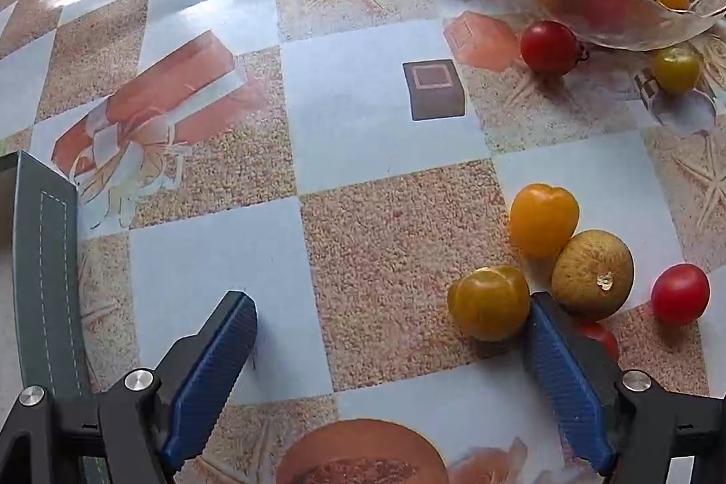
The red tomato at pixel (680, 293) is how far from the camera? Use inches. Estimated at 4.0 inches.
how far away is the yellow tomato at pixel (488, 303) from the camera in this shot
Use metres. 0.100 metres or so.
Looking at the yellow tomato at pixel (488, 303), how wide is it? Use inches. Approximately 0.9 inches.
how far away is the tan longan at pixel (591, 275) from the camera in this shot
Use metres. Its depth is about 0.101 metres.
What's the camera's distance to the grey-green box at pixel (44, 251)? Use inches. It's about 4.0 inches away.
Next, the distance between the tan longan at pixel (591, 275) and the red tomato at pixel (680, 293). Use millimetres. Straight line: 38 millimetres.
